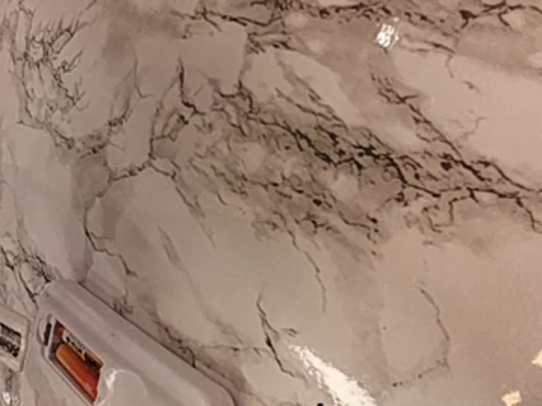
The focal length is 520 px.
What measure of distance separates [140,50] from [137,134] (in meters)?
0.045

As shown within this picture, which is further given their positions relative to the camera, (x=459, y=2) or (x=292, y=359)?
(x=292, y=359)

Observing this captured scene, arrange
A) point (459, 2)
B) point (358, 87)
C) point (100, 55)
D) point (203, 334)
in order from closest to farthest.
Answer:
point (459, 2) < point (358, 87) < point (203, 334) < point (100, 55)

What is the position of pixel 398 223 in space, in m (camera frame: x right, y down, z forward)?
(0.037, 0.006, 0.149)

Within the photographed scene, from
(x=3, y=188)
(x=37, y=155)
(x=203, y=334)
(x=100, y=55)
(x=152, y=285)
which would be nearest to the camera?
(x=203, y=334)

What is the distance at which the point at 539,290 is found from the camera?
0.393 ft

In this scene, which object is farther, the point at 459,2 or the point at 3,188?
the point at 3,188

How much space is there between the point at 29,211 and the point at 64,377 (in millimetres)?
132

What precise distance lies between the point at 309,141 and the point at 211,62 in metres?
0.066

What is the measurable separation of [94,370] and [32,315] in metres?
0.111

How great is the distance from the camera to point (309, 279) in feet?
0.545

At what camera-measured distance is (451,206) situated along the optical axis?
0.139 m

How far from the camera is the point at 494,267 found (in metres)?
0.128

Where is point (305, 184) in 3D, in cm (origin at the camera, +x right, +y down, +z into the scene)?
(1.1, -0.6, 17.3)

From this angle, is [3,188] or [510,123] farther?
[3,188]

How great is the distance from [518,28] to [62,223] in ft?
0.803

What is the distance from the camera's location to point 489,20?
0.137m

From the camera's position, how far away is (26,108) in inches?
13.40

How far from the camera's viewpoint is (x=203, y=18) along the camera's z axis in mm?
221

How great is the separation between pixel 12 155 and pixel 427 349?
316 millimetres

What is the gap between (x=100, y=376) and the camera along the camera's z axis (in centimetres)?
19.3

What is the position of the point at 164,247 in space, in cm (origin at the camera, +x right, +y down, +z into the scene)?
(-4.5, 1.9, 21.5)

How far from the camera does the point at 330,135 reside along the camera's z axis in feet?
0.553
